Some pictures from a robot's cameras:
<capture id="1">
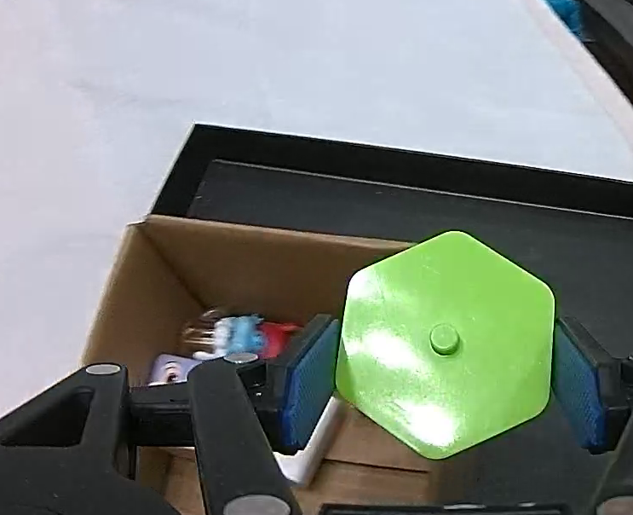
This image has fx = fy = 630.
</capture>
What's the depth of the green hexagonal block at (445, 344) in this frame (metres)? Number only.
0.132

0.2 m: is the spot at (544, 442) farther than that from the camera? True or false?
true

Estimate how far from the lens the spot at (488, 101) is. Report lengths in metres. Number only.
0.421

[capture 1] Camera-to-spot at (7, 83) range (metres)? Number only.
0.522

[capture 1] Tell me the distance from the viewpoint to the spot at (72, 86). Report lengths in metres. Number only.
0.503

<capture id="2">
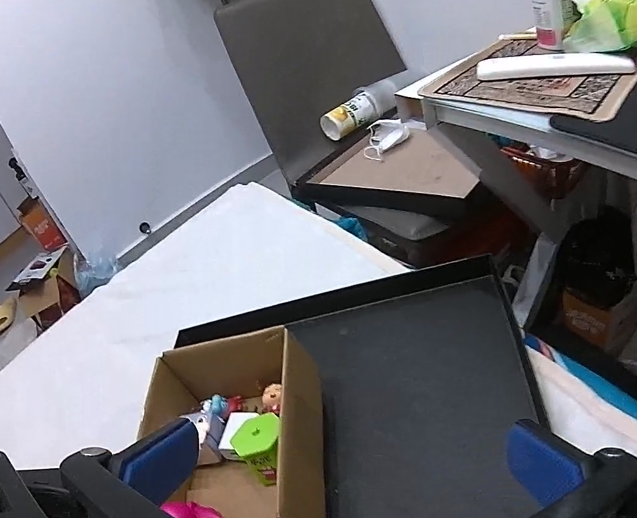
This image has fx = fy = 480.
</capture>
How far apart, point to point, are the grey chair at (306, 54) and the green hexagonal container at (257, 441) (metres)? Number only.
0.874

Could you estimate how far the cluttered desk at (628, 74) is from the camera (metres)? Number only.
0.398

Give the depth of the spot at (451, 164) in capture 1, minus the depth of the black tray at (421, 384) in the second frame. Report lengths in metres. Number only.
-0.123

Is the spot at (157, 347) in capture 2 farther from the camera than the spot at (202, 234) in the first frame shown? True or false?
true

